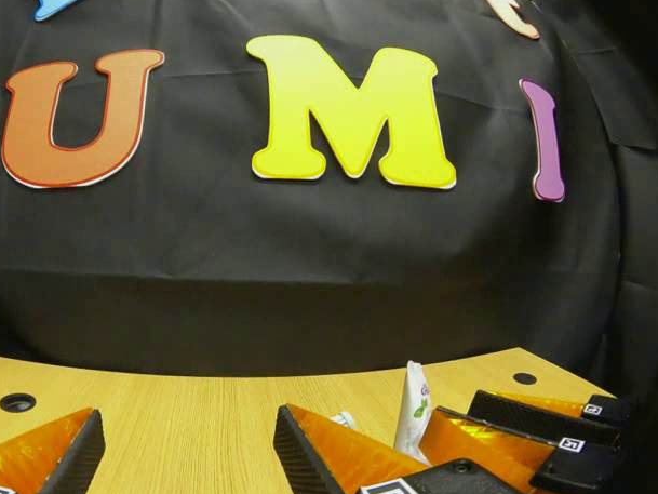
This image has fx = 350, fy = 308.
What's the range from the camera to pixel (479, 310)?
=> Approx. 61.1 centimetres.
Pixel (243, 462) — depth?
=> Approx. 27.1 centimetres.
From this vantage point, how far off is pixel (229, 279)?
=> Approx. 46.4 centimetres.
Estimate the camera's range to pixel (374, 173).
=> Approx. 52.9 centimetres.
What's the camera depth reading for pixel (358, 297)?
=> Approx. 52.6 centimetres.
Is pixel (247, 216) less than 80 centimetres out from the lens?
=> Yes.
Camera-to-pixel (49, 122) range?
=> Approx. 37.7 centimetres.
